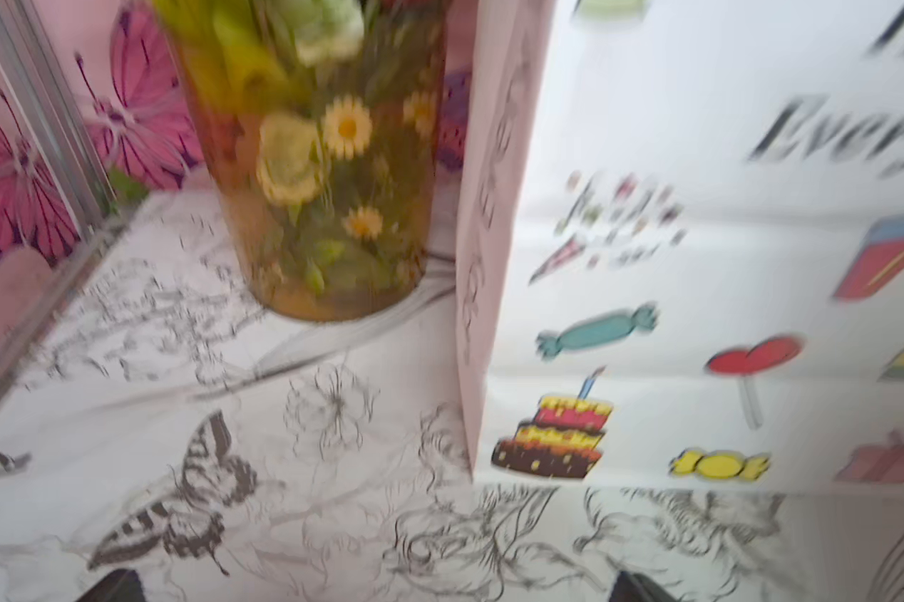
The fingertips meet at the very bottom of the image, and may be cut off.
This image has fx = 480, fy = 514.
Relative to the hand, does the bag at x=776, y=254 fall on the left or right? Right.
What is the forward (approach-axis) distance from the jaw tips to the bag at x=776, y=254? 3.0 in.
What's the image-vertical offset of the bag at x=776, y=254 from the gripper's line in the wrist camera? 1.6 in up.
